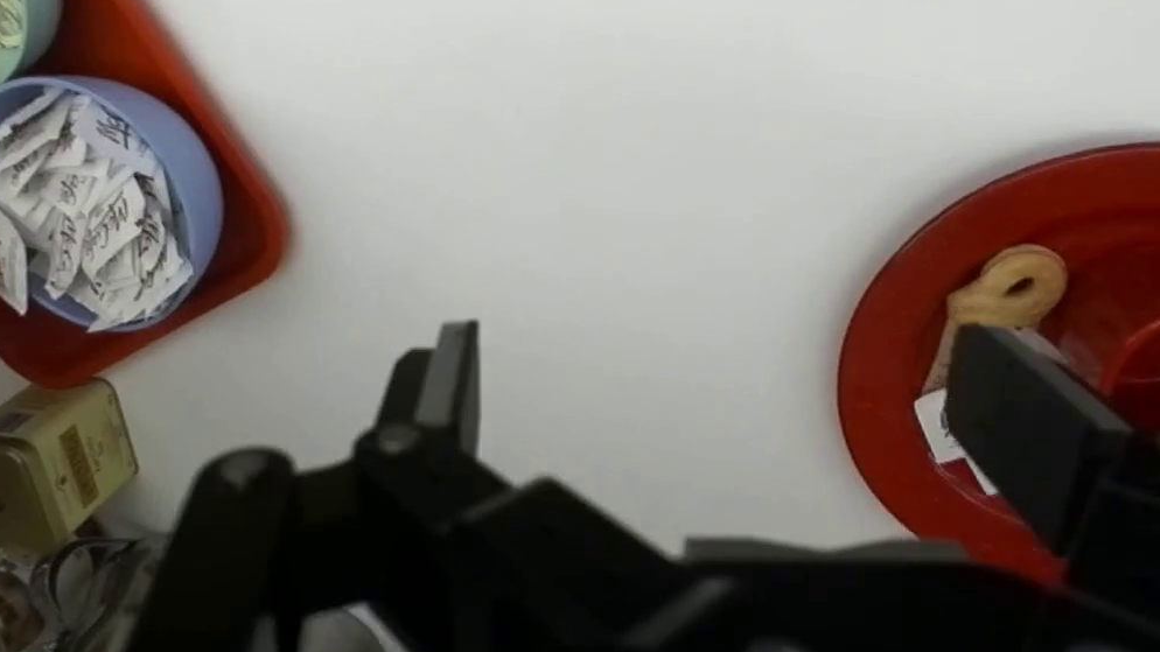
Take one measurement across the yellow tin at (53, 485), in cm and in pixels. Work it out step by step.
Physical size ≈ 11.5 cm
Edges: (22, 391), (70, 537)
Apparent size = sqrt((70 - 22)^2 + (537 - 391)^2) = 154 px
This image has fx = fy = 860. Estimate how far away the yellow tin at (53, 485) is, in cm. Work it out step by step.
Depth = focal length * physical size / apparent size = 860 * 11.5 / 154 = 64.2 cm
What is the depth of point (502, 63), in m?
0.465
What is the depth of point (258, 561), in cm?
9.3
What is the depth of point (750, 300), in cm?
48.1
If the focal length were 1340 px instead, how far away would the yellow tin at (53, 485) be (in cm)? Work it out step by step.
Depth = focal length * physical size / apparent size = 1340 * 11.5 / 154 = 100.1 cm
